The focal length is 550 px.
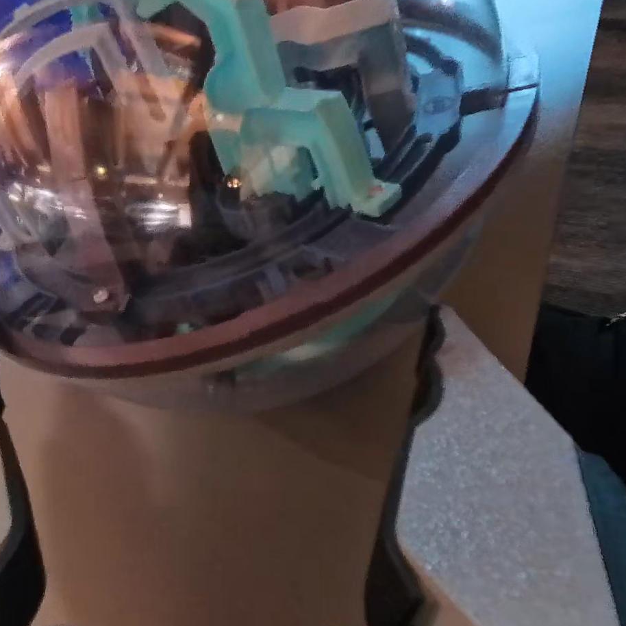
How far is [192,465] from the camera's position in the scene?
188 mm

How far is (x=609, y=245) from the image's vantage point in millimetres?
1283

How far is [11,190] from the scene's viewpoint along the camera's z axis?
0.353ft

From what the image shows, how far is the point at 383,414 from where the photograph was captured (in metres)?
0.198

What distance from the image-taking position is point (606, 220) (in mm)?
1331

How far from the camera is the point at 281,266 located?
10.3cm

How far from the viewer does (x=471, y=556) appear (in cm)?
7.3
